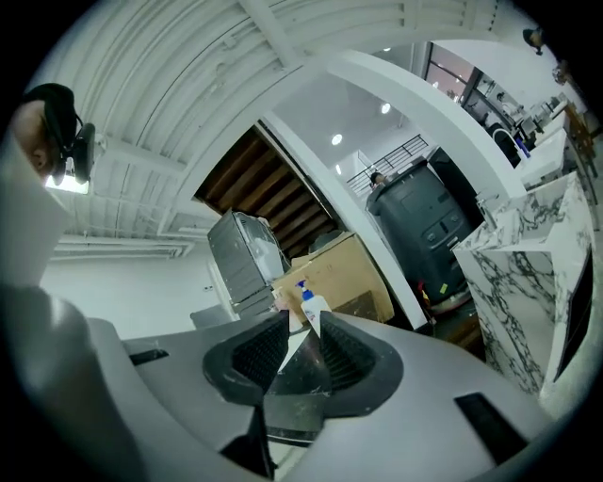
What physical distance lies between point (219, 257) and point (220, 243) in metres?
0.15

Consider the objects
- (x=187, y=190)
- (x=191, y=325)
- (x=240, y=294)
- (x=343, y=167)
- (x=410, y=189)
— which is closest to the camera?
(x=410, y=189)

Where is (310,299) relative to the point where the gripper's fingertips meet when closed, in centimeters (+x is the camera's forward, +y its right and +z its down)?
(26.2, 2.3, 10.3)

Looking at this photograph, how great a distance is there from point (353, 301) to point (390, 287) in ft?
1.10

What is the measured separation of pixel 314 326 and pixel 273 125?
159.9cm

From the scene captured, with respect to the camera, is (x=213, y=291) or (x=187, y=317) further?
(x=213, y=291)

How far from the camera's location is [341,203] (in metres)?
0.88

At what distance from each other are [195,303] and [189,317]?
0.29 m

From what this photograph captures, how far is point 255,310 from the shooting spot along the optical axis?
116.2 centimetres

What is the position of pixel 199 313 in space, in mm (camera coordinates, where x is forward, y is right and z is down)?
(1921, -1762, 1188)

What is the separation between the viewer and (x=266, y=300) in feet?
3.69

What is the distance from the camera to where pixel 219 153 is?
1339 mm

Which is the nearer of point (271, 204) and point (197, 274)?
point (271, 204)

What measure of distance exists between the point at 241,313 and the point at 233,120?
194.0 centimetres

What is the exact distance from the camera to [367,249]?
32.02 inches

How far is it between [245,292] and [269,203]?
147.0 centimetres

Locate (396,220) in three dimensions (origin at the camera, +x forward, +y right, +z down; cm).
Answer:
(86.4, 62.2, -14.6)

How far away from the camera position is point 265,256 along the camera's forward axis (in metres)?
1.25

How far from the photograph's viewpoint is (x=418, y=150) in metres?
4.21

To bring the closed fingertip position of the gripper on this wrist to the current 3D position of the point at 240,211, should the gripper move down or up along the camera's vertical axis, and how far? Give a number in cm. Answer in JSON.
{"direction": "up", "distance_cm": 38.5}

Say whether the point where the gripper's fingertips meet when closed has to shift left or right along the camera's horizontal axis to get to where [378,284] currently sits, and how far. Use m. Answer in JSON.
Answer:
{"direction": "right", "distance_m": 0.354}

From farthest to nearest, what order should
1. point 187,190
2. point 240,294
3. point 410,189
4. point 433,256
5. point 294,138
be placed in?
point 187,190
point 240,294
point 294,138
point 410,189
point 433,256

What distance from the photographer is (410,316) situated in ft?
2.29

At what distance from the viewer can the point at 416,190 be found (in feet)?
2.57

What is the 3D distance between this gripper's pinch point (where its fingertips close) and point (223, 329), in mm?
56

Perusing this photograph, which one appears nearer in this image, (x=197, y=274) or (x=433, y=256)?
(x=433, y=256)

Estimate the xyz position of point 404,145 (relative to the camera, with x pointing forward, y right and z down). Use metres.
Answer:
(4.502, 4.154, -4.025)
